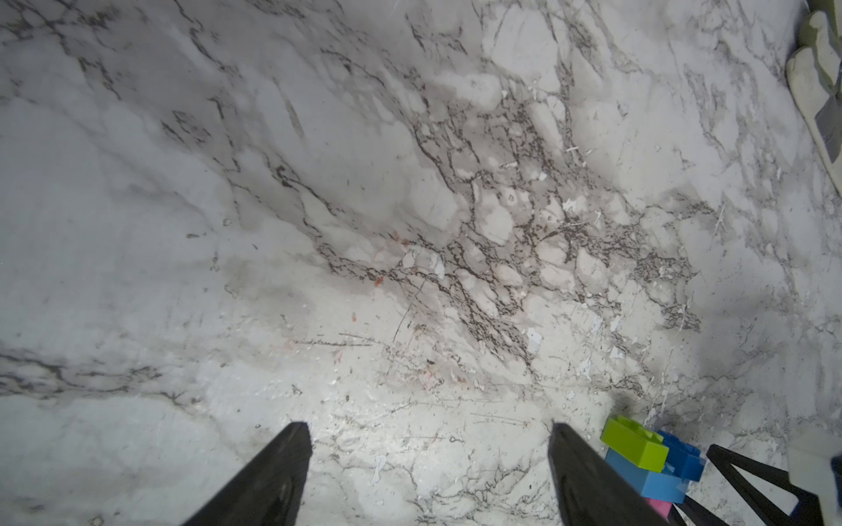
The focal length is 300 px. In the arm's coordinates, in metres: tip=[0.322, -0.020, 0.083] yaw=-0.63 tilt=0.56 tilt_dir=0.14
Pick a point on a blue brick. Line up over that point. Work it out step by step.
Blue brick: at (662, 486)
Spot straight below the gripper: (370, 355)
Gap right in the picture ≈ 0.218 m
Gap up in the picture ≈ -0.122 m
Picture right, in the arm's axes = (cos(yaw), sin(yaw)) = (cos(-0.63), sin(-0.63)) = (0.808, -0.589)
Picture up, in the arm's axes = (-sin(yaw), cos(yaw)) = (0.589, 0.808)
Move = gap right · picture right + gap up · picture up = 0.218 · (0.808, -0.589) + (-0.122) · (0.589, 0.808) = (0.104, -0.227) m
Target = tip + move = (0.322, -0.020) + (0.104, -0.227) = (0.426, -0.247) m
Distance to move = √(0.104² + (-0.227)²) = 0.250 m
Lined up before the move (within 0.02 m)? 0.250 ≥ 0.02, so no
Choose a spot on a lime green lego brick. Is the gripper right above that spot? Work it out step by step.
Lime green lego brick: at (627, 437)
Spot straight below the gripper: (370, 355)
Gap right in the picture ≈ 0.194 m
Gap up in the picture ≈ -0.085 m
Picture right, in the arm's axes = (cos(yaw), sin(yaw)) = (cos(-0.63), sin(-0.63)) = (0.808, -0.589)
Picture up, in the arm's axes = (-sin(yaw), cos(yaw)) = (0.589, 0.808)
Move = gap right · picture right + gap up · picture up = 0.194 · (0.808, -0.589) + (-0.085) · (0.589, 0.808) = (0.107, -0.183) m
Target = tip + move = (0.322, -0.020) + (0.107, -0.183) = (0.429, -0.203) m
Distance to move = √(0.107² + (-0.183)²) = 0.212 m
Lined up (within 0.02 m)? 0.212 ≥ 0.02, so no
